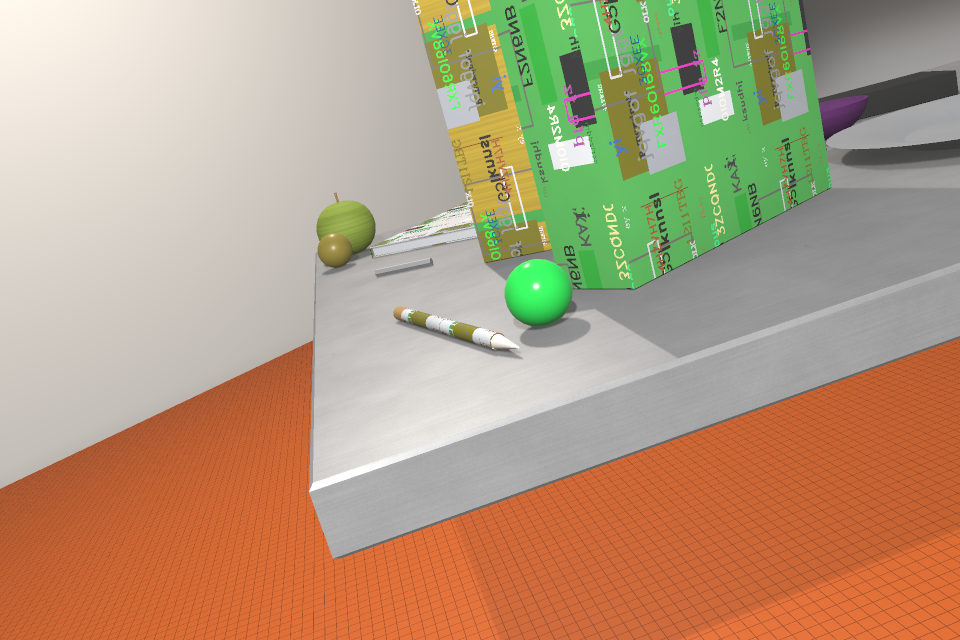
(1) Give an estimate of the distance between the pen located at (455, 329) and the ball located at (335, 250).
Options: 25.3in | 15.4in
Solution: 15.4in
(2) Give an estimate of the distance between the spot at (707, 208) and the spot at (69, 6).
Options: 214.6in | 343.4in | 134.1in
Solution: 134.1in
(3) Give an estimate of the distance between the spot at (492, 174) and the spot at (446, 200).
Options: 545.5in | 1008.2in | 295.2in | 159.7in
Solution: 159.7in
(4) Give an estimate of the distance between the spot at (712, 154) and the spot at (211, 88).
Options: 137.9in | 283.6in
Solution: 137.9in
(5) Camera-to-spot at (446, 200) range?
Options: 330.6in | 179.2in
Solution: 179.2in
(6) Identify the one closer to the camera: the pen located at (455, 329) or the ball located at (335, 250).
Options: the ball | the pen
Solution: the pen
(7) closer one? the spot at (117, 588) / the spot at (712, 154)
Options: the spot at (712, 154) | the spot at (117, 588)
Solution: the spot at (712, 154)
